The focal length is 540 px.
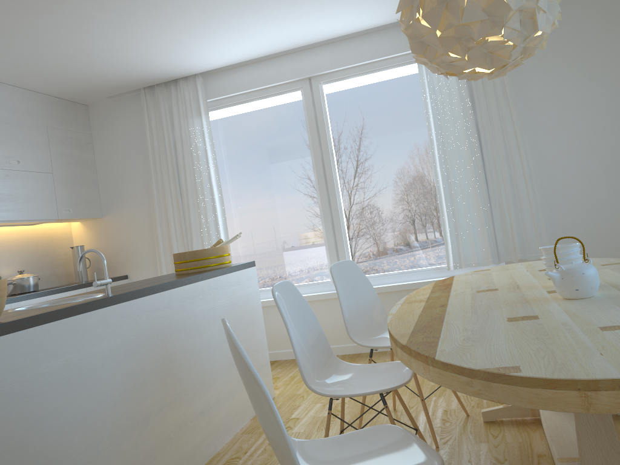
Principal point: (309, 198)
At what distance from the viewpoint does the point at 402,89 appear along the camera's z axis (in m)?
4.62

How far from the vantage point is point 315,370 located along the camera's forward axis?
222cm

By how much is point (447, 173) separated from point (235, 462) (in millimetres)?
2719

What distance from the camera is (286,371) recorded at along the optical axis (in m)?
4.36

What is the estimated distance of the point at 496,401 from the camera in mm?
1167

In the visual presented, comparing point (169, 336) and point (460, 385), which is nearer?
point (460, 385)

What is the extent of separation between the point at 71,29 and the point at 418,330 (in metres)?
3.19

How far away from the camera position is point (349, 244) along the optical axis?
15.5 feet

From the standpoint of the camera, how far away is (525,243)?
415 centimetres

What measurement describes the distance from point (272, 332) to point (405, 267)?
1.34m

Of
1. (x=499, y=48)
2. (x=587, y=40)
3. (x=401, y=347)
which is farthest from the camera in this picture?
(x=587, y=40)

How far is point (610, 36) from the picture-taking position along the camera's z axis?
4.08 m

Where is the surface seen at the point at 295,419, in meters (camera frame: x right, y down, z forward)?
(-0.09, 1.32, 3.19)

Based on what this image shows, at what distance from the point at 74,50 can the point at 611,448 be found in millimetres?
4059

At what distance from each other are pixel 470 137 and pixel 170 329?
2.80m

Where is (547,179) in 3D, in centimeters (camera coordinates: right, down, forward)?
(186, -15, 419)

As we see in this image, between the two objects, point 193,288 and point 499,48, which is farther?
point 193,288

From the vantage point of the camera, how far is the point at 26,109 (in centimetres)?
465

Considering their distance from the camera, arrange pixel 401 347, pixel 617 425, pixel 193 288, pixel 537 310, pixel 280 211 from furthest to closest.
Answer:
pixel 280 211 → pixel 193 288 → pixel 617 425 → pixel 537 310 → pixel 401 347

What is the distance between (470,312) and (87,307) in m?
1.47

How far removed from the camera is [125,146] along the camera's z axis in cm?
531

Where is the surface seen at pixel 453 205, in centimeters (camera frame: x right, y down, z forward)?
(116, 6, 435)
